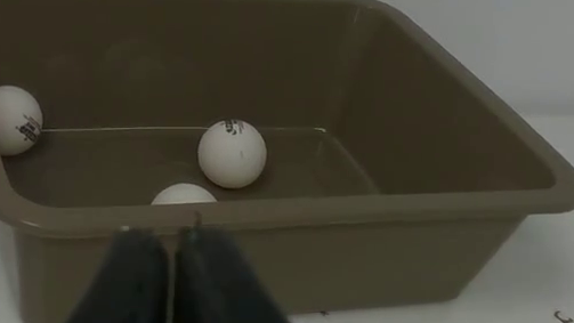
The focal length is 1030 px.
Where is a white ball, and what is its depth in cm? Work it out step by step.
Pixel: (231, 146)
Endpoints: (197, 154), (266, 154)
Span in the image = 266 - 197 = 69 px
Real span: about 3.9 cm
Depth = focal length * real span / span in the image = 1030 * 3.9 / 69 = 58.2 cm
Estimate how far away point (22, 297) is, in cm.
45.8
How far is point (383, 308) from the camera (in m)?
0.542
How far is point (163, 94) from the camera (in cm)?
62.6
